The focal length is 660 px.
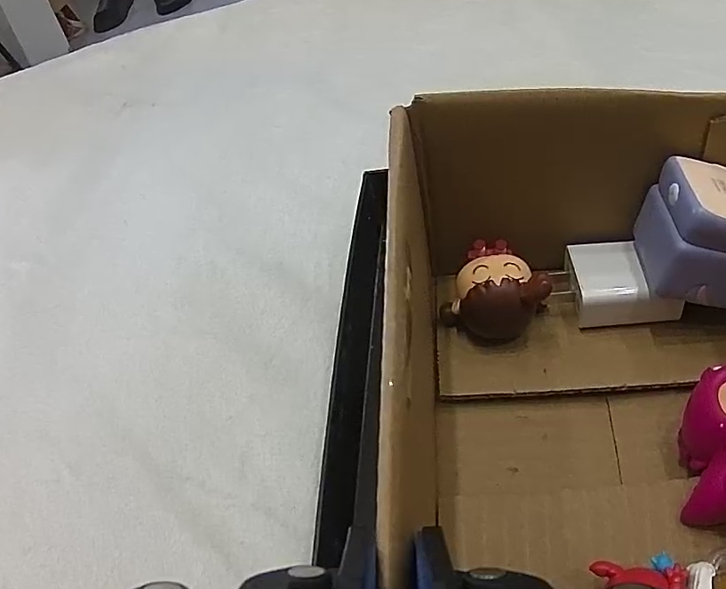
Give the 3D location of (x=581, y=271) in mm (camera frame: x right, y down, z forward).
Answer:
(89, -11, 263)

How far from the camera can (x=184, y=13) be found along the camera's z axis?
1.83 metres

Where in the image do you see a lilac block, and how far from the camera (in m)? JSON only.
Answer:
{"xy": [702, 235], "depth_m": 0.221}

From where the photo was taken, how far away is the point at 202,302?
0.34m

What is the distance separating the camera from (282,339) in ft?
1.03

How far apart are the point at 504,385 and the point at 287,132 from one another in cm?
25.6

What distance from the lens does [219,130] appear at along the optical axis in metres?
0.46

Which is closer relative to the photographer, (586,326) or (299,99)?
(586,326)

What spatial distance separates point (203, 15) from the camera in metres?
0.63

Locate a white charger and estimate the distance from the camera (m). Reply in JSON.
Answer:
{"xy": [613, 284], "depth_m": 0.256}

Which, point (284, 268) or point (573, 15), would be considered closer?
point (284, 268)

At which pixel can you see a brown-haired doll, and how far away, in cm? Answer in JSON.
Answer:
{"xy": [493, 302], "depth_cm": 25.7}

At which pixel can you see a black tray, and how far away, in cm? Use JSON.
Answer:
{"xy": [347, 360], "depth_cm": 27.2}

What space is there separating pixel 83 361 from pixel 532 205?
239 millimetres

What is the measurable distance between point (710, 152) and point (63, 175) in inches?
17.41

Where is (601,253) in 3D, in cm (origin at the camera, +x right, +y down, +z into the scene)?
(10.0, -1.9, 26.8)

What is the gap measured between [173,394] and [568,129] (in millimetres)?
211

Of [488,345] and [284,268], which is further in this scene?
[284,268]

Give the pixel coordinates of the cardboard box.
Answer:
(404,360)

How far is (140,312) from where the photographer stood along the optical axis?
1.142 feet

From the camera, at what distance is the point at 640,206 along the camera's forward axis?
0.848ft

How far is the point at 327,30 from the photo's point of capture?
542 mm
